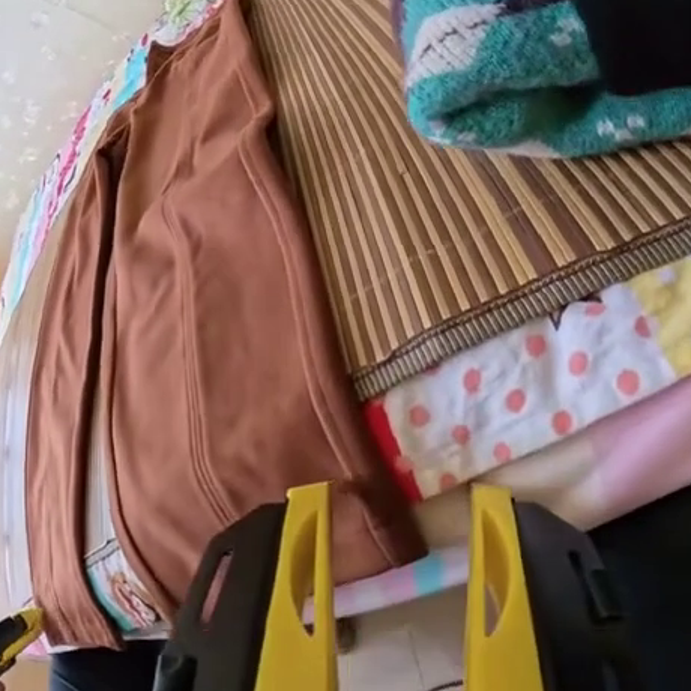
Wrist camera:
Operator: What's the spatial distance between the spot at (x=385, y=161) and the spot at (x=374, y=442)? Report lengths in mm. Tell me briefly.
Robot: My estimate is 132mm.
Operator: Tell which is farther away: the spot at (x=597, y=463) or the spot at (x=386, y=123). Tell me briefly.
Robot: The spot at (x=386, y=123) is farther.
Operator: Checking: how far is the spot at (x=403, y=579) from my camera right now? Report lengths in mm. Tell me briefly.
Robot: It's 146mm away.
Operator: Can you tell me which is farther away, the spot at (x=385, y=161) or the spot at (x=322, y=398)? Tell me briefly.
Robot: Farther: the spot at (x=385, y=161)
